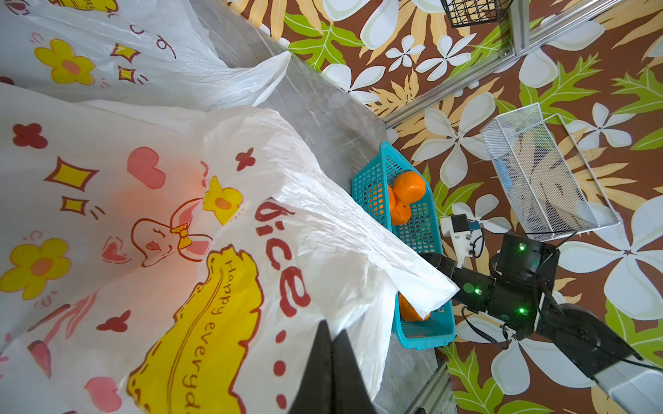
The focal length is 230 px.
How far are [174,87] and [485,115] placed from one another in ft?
2.419

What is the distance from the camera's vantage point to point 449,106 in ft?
2.376

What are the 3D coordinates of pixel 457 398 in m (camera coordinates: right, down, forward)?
(0.347, 0.496, 0.634)

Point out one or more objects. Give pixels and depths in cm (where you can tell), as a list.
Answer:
- plastic bag (179, 233)
- teal basket (416, 222): 61.2 cm

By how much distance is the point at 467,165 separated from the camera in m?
0.672

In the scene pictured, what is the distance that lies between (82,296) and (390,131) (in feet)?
2.770

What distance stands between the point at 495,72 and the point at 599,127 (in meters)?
0.270

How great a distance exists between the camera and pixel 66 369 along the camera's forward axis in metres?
0.136

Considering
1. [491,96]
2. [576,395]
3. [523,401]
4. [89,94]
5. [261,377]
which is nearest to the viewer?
[261,377]

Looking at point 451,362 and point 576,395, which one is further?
point 451,362

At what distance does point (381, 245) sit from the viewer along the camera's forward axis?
0.144 meters

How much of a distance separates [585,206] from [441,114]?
1.343ft

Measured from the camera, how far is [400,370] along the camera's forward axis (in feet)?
1.602

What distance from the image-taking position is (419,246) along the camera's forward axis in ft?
1.932

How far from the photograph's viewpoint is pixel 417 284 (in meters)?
0.152

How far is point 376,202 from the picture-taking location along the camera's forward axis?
43.6cm

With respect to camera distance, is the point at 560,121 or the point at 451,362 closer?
the point at 560,121

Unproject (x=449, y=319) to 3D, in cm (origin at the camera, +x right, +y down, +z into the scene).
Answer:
(25.7, 23.1, 49.9)
